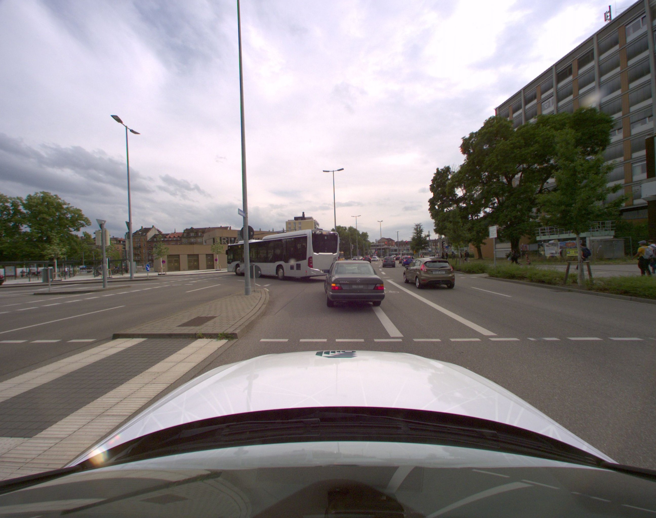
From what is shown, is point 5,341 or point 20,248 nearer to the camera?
point 5,341

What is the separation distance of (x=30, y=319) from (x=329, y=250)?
11953 millimetres

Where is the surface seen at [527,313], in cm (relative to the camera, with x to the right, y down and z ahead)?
(498, 141, 628)

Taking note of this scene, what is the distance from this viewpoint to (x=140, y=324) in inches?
208

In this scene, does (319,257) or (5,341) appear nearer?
(5,341)

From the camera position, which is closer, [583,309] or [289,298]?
[583,309]

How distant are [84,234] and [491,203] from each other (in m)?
96.4

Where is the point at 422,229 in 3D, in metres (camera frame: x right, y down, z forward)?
(15.26, -4.67, 41.48)

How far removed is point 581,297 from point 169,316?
12.7 metres

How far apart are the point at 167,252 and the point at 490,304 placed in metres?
46.9

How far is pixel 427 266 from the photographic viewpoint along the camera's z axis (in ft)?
35.6

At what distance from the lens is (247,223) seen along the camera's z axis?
31.7 ft

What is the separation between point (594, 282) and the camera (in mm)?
11193

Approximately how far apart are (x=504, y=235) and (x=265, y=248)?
1164 inches

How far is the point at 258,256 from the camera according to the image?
19878 mm

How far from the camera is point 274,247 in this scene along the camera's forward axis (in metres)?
21.4

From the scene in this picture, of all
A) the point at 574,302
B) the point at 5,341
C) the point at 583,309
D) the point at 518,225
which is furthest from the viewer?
the point at 518,225

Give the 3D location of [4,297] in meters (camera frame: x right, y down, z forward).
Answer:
(-17.10, 2.05, 12.78)

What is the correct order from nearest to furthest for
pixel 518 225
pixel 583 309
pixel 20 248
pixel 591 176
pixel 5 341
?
pixel 5 341
pixel 583 309
pixel 591 176
pixel 518 225
pixel 20 248

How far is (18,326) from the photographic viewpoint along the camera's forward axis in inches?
229

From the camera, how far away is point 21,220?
57.9m

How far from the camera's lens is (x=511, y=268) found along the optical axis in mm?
14364

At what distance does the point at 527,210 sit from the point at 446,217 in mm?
9586
